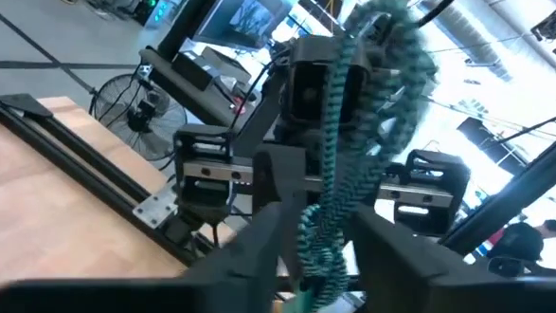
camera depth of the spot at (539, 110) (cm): 338
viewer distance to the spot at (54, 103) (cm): 64
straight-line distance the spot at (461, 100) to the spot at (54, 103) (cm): 422
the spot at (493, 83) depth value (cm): 353
